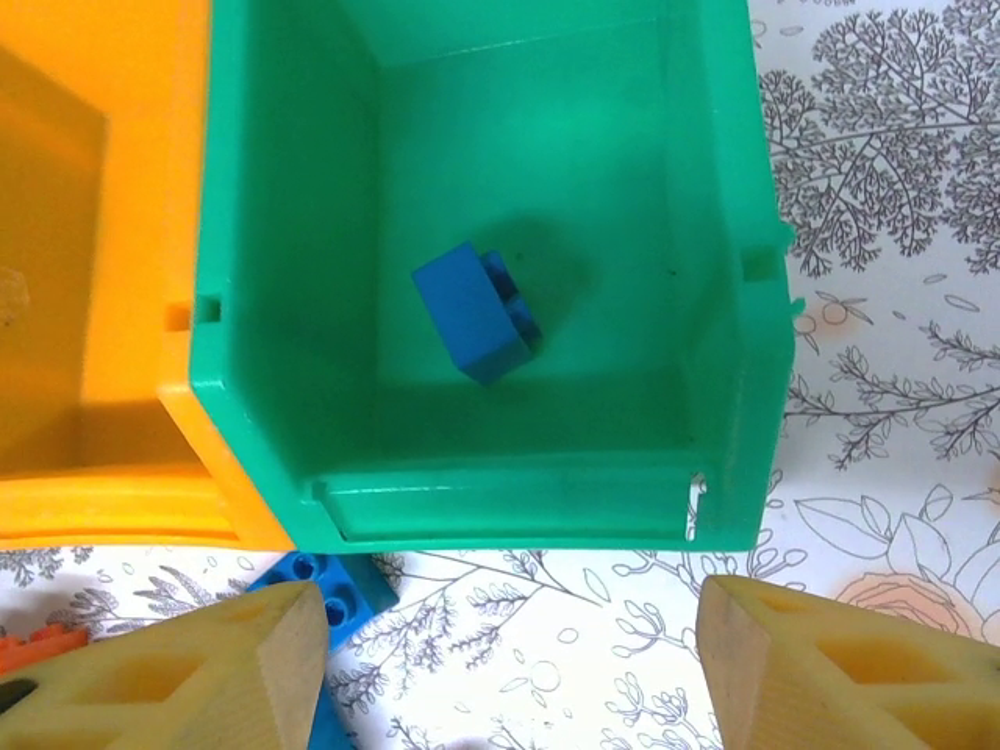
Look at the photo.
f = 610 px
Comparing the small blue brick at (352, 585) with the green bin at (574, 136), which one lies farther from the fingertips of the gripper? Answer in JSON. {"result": "green bin"}
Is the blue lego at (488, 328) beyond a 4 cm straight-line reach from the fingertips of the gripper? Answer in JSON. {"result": true}
